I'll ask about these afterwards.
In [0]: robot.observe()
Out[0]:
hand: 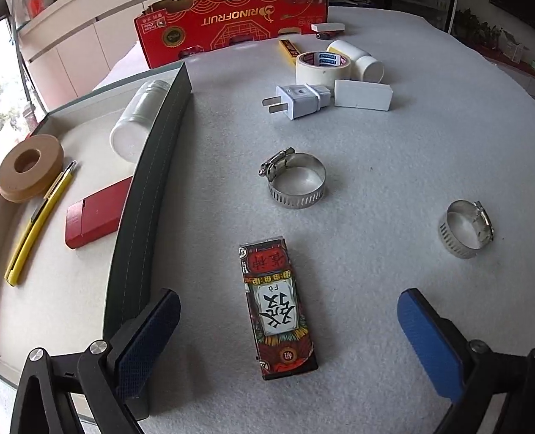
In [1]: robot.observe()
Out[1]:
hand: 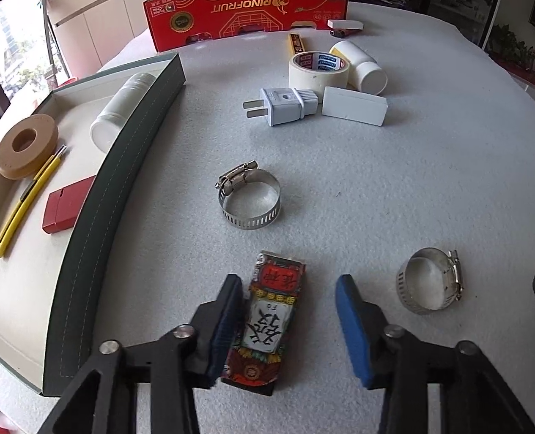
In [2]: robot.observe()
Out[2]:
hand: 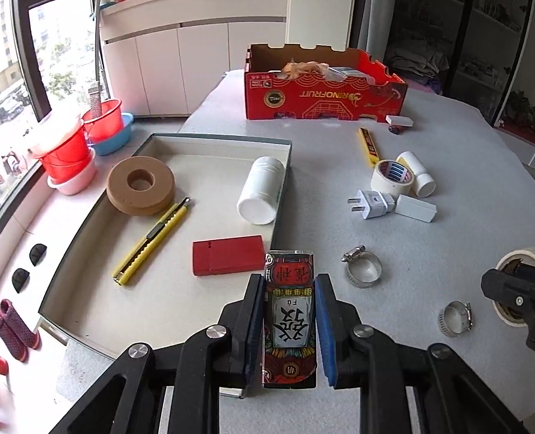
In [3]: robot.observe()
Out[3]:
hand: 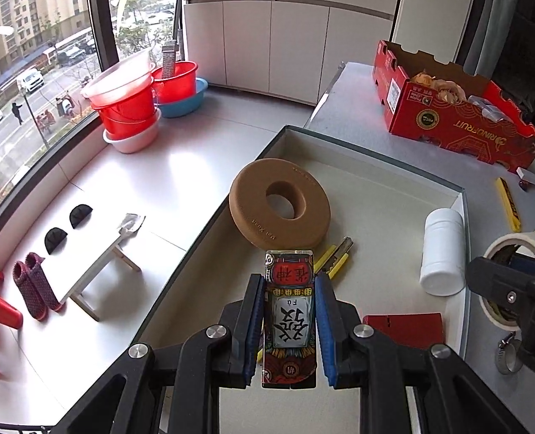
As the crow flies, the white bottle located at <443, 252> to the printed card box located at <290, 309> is 13.8 cm.
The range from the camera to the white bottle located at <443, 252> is 16.7 cm.
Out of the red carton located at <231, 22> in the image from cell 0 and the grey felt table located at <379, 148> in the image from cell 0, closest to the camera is the grey felt table.
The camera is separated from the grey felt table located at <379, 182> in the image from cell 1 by 15.7 cm.
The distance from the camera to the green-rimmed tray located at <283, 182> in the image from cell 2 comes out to 27.6 cm.
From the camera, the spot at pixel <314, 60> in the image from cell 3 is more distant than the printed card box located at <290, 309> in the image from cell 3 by 98.0 cm.
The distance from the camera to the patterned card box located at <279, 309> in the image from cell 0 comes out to 10.9 cm.
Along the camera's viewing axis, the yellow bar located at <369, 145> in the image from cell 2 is 36.8 cm out.
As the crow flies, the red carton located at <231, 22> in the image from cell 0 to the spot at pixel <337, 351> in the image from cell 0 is 40.4 cm.
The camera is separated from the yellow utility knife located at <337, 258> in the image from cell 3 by 19.7 cm.
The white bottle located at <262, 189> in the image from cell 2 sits 25.3 cm from the camera.
